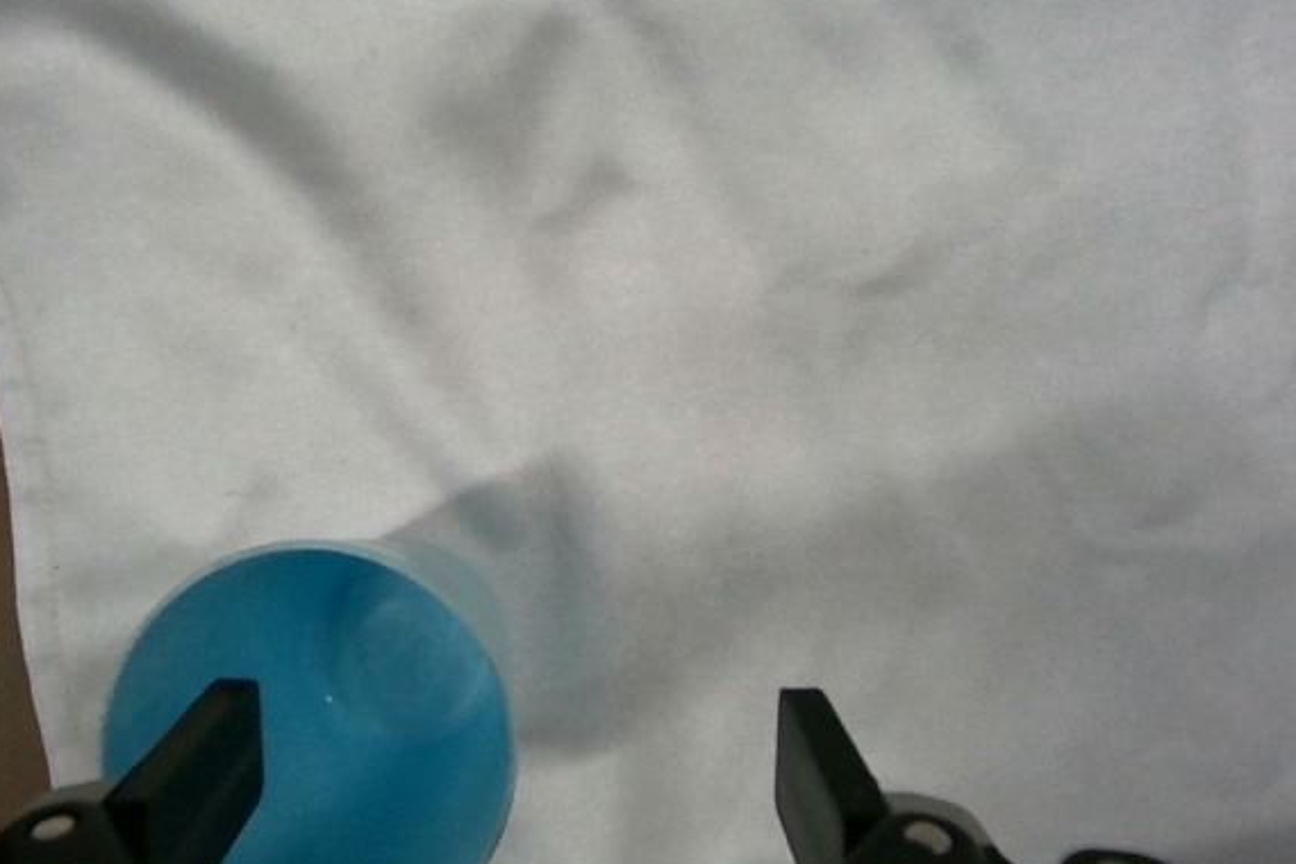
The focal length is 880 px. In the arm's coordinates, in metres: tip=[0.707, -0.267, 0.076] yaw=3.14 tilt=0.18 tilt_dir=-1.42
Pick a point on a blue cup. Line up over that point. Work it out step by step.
Blue cup: pixel (310, 733)
Spot straight below the gripper: (546, 650)
Gap right in the picture ≈ -0.061 m
Gap up in the picture ≈ -0.018 m
Picture right, in the arm's axes = (cos(yaw), sin(yaw)) = (cos(3.14), sin(3.14)) = (-1.000, 0.002)
Picture up, in the arm's axes = (-sin(yaw), cos(yaw)) = (-0.002, -1.000)
Move = gap right × picture right + gap up × picture up = -0.061 × (-1.000, 0.002) + (-0.018) × (-0.002, -1.000) = (0.061, 0.018) m
Target = tip + move = (0.707, -0.267) + (0.061, 0.018) = (0.768, -0.249) m
Distance to move = √(0.061² + 0.018²) = 0.064 m
Lined up before moving (within 0.02 m)? 0.064 ≥ 0.02, so no
